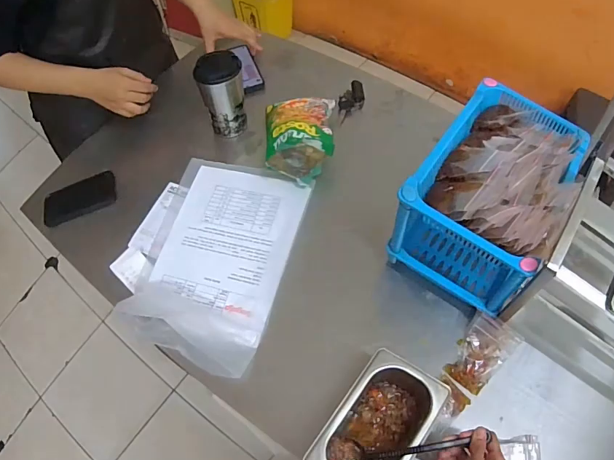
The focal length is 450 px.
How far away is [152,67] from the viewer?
3.024ft

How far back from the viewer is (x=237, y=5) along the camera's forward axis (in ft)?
7.08

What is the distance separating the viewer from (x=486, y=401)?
0.59m

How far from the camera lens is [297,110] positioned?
796 mm

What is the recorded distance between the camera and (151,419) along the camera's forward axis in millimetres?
1295

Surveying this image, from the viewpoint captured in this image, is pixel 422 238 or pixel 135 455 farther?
pixel 135 455

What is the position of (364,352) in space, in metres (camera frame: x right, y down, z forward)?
(0.084, 0.181, 0.643)

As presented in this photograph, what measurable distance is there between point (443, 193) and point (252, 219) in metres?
0.33

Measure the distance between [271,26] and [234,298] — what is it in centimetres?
189.8

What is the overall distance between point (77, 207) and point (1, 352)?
1138mm

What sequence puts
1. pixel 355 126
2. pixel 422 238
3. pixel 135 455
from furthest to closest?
1. pixel 135 455
2. pixel 355 126
3. pixel 422 238

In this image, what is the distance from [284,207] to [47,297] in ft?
4.34

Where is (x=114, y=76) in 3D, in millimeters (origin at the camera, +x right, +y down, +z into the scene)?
(-363, -294, 754)

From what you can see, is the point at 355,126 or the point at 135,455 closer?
the point at 355,126

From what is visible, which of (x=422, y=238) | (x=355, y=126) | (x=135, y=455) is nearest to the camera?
(x=422, y=238)

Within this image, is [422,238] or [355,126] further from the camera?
[355,126]

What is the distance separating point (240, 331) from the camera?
2.094 feet

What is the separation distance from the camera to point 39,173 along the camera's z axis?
5.992 feet

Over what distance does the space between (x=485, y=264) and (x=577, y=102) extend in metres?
1.23

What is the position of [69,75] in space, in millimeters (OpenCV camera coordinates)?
(-450, -300, 730)

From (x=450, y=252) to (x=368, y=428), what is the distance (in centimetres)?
31.4

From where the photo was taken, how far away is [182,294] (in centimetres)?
68.5

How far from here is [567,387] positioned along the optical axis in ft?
1.95
